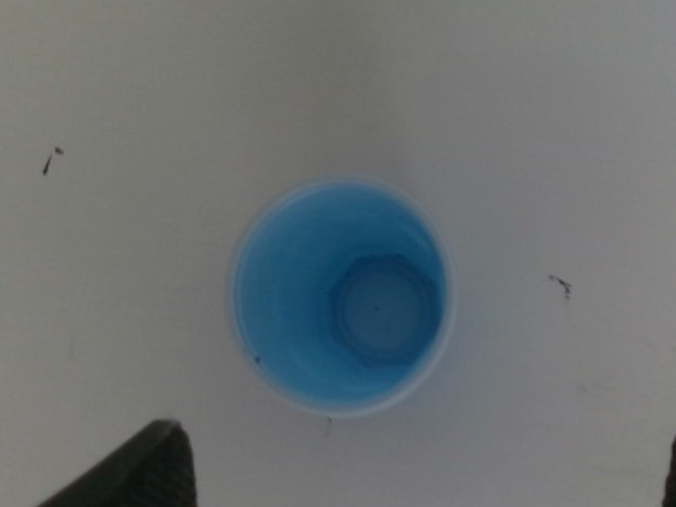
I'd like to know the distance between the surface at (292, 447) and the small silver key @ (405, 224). This photo doesn't show any small silver key.
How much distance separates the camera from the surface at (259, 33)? 323 mm
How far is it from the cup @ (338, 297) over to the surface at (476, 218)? 66 mm
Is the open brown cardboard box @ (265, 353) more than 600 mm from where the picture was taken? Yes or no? This photo doesn't show any open brown cardboard box.
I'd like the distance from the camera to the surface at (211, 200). 319 mm
